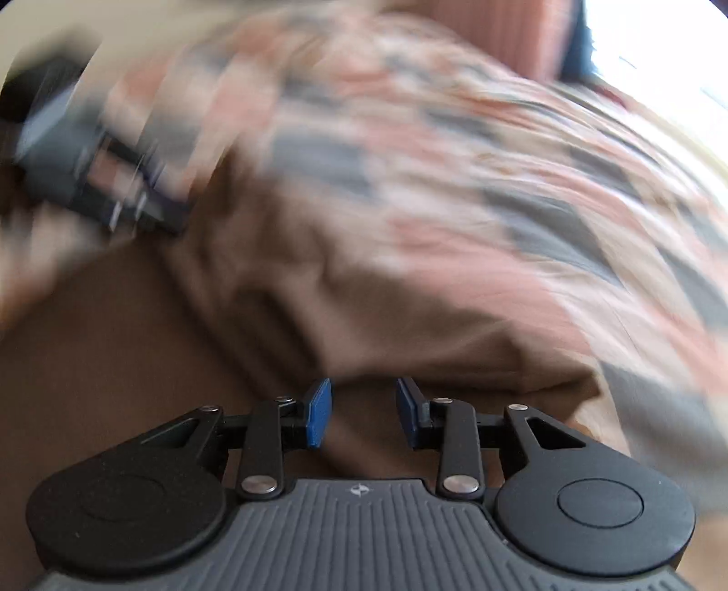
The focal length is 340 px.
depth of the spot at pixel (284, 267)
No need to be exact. 10 inches
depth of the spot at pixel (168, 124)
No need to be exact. 17 inches
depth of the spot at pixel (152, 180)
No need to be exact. 8 inches
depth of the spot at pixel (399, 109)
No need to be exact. 19 inches
